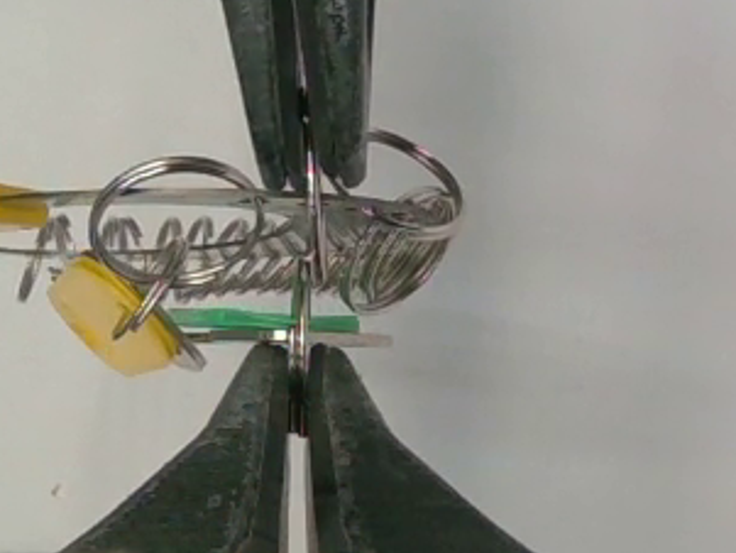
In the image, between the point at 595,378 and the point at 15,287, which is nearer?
the point at 15,287

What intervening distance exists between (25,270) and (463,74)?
18.0 cm

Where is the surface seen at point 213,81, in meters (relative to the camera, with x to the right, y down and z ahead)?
(-0.054, -0.068, 0.364)

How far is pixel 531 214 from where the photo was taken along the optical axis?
0.409m

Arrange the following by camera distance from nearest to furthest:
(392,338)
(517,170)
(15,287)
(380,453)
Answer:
(380,453), (15,287), (392,338), (517,170)

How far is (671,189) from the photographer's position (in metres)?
0.436

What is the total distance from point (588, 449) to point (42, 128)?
0.766ft

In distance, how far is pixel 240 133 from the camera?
0.367m

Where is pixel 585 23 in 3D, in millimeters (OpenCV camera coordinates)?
(87, -102, 426)

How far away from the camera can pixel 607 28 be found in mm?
430

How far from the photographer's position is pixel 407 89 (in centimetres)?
39.3

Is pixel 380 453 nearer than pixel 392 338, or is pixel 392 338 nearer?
pixel 380 453

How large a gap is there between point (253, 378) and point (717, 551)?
0.353m

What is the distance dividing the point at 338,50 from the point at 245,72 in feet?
0.035

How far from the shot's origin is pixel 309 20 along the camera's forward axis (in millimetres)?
112

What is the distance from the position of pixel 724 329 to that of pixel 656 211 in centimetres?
5.7

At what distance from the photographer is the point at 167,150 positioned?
355 mm

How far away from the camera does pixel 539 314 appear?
0.407m

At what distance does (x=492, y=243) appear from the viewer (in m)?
0.402

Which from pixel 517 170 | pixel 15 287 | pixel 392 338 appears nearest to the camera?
pixel 15 287

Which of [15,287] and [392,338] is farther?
[392,338]

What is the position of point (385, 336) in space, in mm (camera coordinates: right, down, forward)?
(5, 21, 369)

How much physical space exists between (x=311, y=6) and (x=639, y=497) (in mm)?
346
